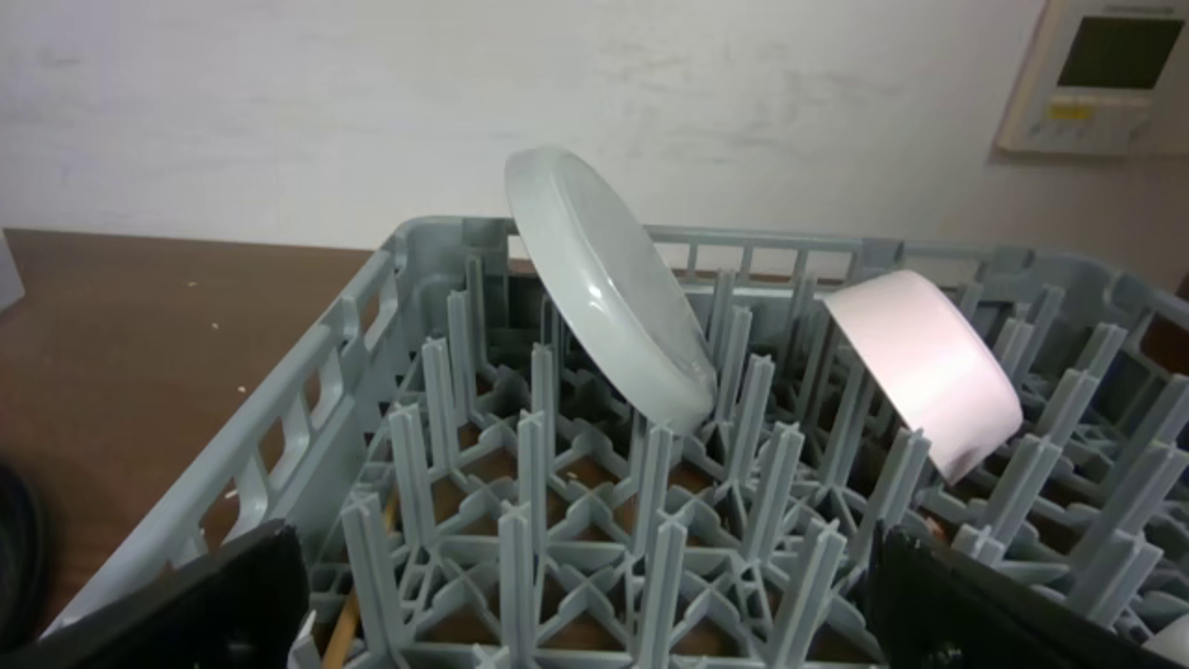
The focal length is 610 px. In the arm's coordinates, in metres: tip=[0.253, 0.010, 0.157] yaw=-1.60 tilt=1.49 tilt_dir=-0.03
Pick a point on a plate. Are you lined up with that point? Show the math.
Plate: at (604, 279)
Spot straight below the gripper: below the picture
Gap right in the picture ~ 0.008 m
Gap up in the picture ~ 0.176 m
Picture right, in the arm's axes = (cos(yaw), sin(yaw)) = (cos(-1.60), sin(-1.60)) = (-0.029, -1.000)
Picture up, in the arm's axes = (-sin(yaw), cos(yaw)) = (1.000, -0.029)
Move = gap right * picture right + gap up * picture up = 0.008 * (-0.029, -1.000) + 0.176 * (1.000, -0.029) = (0.176, -0.013) m
Goal = tip + move = (0.253, 0.010) + (0.176, -0.013) = (0.429, -0.003) m
Distance to move = sqrt(0.176**2 + (-0.013)**2) = 0.176 m
Lined up (within 0.02 m)? 0.176 >= 0.02, so no
